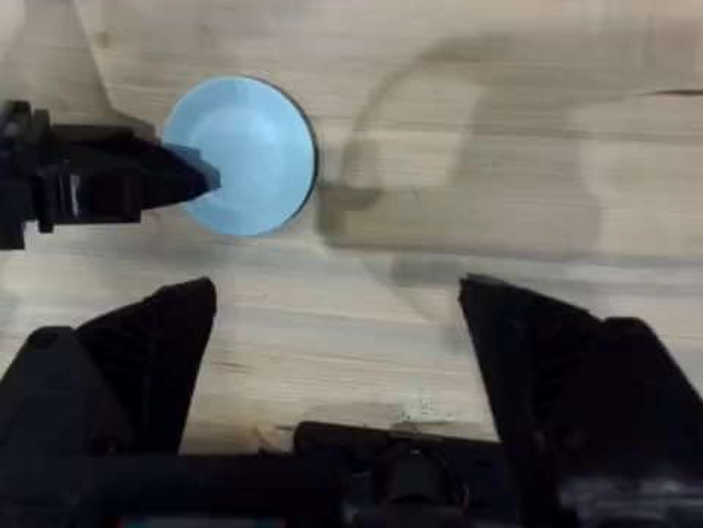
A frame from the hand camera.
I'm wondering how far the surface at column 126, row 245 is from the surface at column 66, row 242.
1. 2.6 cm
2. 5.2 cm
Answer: 2.
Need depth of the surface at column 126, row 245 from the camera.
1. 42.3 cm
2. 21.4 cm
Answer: 1.
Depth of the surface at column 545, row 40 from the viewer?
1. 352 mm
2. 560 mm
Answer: 1.
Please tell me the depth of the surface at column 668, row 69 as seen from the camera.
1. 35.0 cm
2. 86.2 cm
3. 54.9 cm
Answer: 1.
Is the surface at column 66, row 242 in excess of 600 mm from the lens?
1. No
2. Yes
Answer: 1.
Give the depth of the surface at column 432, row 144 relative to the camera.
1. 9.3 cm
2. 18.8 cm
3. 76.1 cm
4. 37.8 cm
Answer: 4.
